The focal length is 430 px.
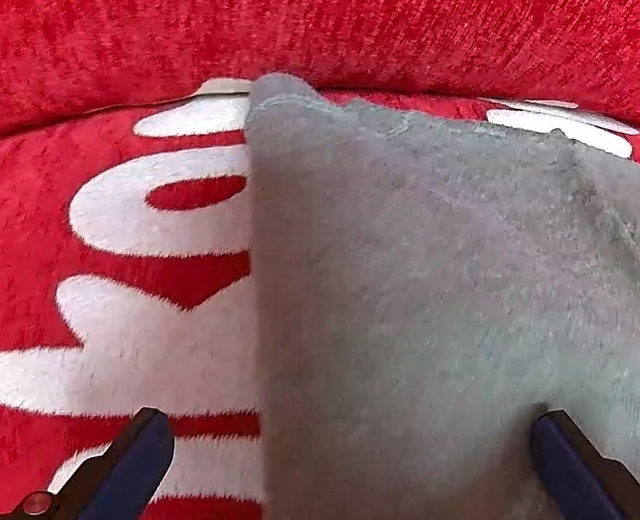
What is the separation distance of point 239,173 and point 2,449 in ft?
0.543

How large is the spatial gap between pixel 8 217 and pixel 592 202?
28.8 cm

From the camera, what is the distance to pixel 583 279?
13.5cm

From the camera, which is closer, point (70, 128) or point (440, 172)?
point (440, 172)

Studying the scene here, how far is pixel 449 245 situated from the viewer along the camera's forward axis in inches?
5.37

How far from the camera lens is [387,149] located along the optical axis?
163 millimetres

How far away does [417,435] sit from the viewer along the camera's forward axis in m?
0.105

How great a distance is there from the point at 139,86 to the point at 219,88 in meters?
0.042

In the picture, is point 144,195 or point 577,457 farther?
point 144,195

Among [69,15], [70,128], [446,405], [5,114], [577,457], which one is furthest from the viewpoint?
[70,128]

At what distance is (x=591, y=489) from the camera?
6.8 cm

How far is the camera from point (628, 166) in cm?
17.2

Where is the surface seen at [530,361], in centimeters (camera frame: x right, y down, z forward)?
(6.3, 3.0, 11.5)

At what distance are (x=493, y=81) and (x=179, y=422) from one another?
0.712ft

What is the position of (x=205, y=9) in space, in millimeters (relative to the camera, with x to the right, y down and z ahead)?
(-50, -106, 155)

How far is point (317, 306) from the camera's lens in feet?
0.417

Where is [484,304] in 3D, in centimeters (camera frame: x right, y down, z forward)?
(5.0, 1.3, 12.5)

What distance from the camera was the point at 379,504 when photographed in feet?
0.320

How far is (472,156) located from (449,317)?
82 mm

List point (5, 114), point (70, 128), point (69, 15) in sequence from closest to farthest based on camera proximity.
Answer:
point (69, 15)
point (5, 114)
point (70, 128)

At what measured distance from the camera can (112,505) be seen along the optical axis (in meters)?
0.073

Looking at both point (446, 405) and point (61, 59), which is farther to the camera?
point (61, 59)

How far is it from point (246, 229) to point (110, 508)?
13.1 centimetres
